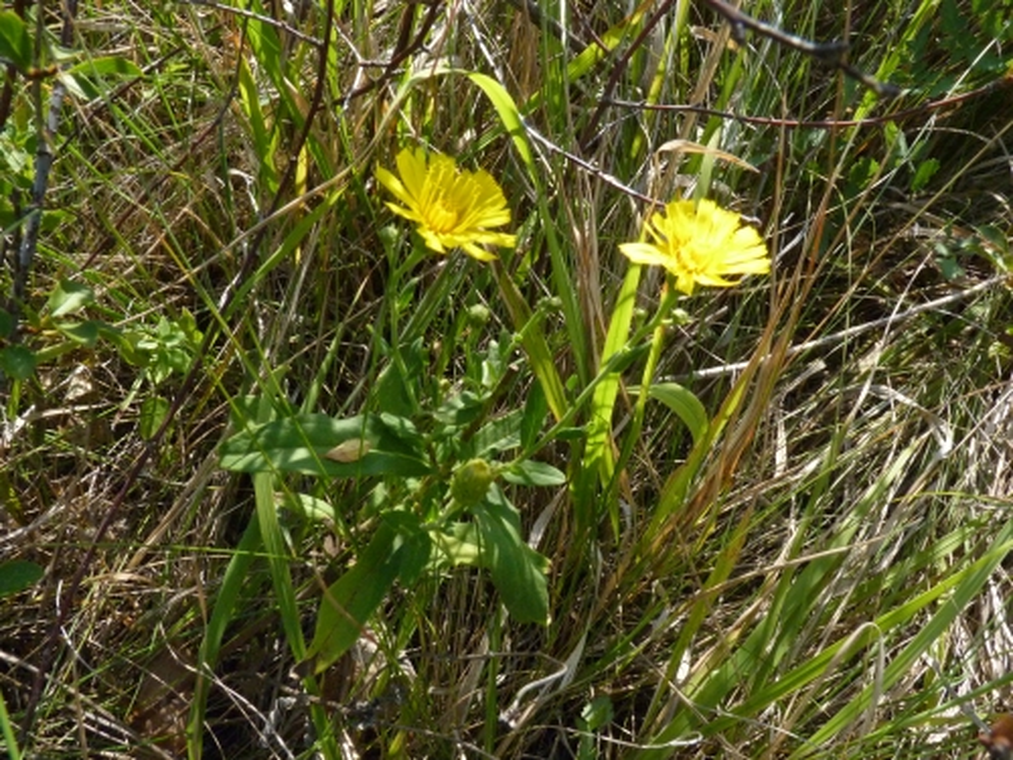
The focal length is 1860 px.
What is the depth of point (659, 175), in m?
0.596
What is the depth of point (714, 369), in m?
0.621
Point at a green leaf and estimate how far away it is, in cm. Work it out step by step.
Pixel: (325, 448)
Edges: (221, 446), (424, 454)
Size in the image = √((424 - 221)² + (454 - 446)²) = 203 px
Physical size ≈ 5.6 cm
Depth = focal length × physical size / size in the image = 1860 × 5.6 / 203 = 51.3 cm
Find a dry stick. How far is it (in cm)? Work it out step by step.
Pixel: (849, 331)
Edges: (659, 380), (1007, 278)
Size in the image = √((1007 - 659)² + (380 - 278)²) = 363 px
Physical size ≈ 12.1 cm
Depth = focal length × physical size / size in the image = 1860 × 12.1 / 363 = 62.0 cm
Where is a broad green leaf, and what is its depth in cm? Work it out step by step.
Pixel: (604, 404)
Edges: (582, 529), (631, 264)
Size in the image = √((631 - 582)² + (529 - 264)²) = 269 px
Physical size ≈ 8.2 cm
Depth = focal length × physical size / size in the image = 1860 × 8.2 / 269 = 56.7 cm
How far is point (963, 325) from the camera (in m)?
0.656
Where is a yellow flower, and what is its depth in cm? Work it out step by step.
Pixel: (699, 246)
Edges: (620, 246), (764, 252)
Size in the image = √((764 - 620)² + (252 - 246)²) = 144 px
Physical size ≈ 4.1 cm
Depth = focal length × physical size / size in the image = 1860 × 4.1 / 144 = 53.0 cm
